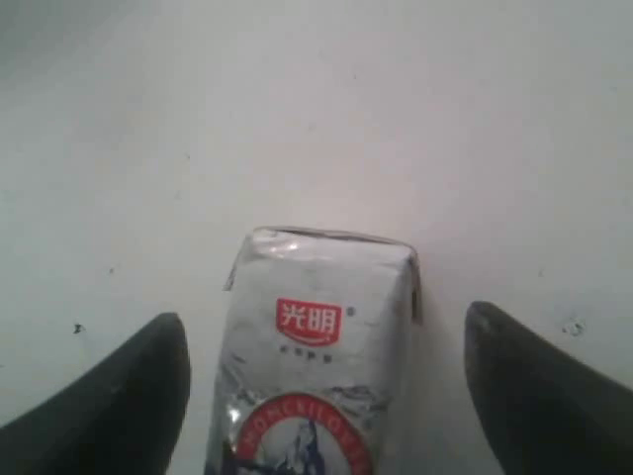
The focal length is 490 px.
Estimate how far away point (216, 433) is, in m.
0.130
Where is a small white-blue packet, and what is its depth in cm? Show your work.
Location: (321, 346)
Opposite edges: (222, 347), (404, 368)
Span in pixels = sqrt((404 - 222)^2 + (368 - 347)^2) = 183 px
True span ≈ 4.8 cm
Distance from the camera = focal length * true span / span in pixels = 490 * 4.8 / 183 = 12.9 cm
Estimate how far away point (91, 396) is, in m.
0.082
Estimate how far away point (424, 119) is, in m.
0.163
